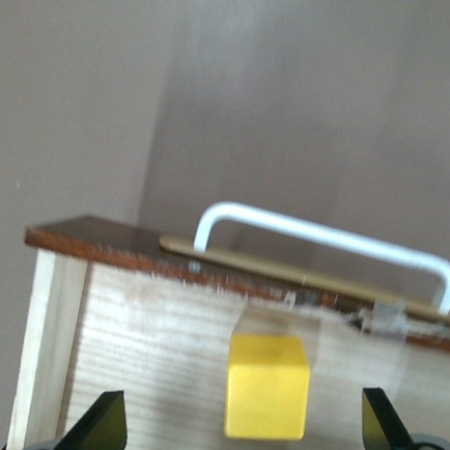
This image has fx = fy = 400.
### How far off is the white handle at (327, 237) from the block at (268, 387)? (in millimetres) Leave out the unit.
95

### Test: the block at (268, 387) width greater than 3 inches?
no

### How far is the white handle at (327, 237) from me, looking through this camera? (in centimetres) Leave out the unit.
24

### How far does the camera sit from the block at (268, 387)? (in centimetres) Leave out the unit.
24

